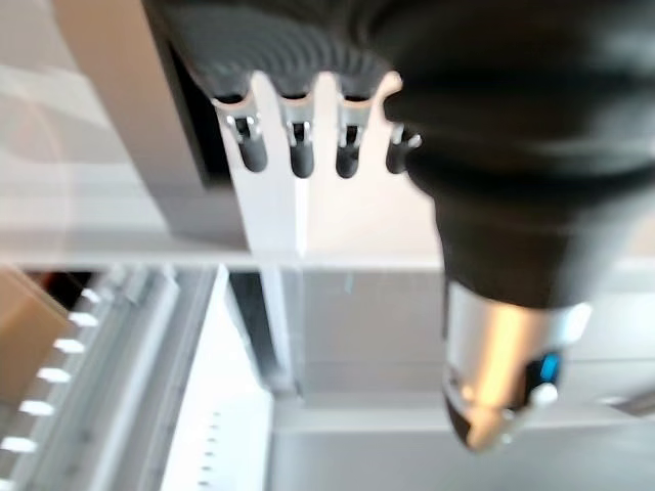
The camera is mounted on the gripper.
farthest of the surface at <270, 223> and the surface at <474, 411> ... surface at <270, 223>
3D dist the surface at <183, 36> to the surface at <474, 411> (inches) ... 4.7
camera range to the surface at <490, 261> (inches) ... 2.6
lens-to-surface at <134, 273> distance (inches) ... 16.5
